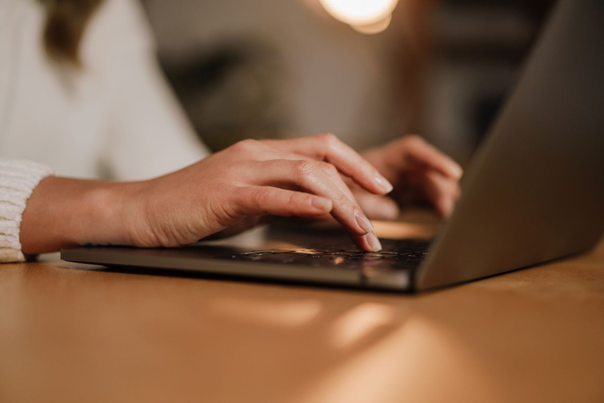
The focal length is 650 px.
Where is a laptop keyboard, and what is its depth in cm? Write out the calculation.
Pixel: (343, 256)
Endpoints: (229, 258), (427, 254)
Apparent size = sqrt((427 - 229)^2 + (258 - 254)^2) = 198 px
True size ≈ 12.0 cm
Depth = focal length * true size / apparent size = 650 * 12.0 / 198 = 39.4 cm
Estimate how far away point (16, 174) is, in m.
0.466
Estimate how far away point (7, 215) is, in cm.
45.0
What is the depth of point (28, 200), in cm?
46.1
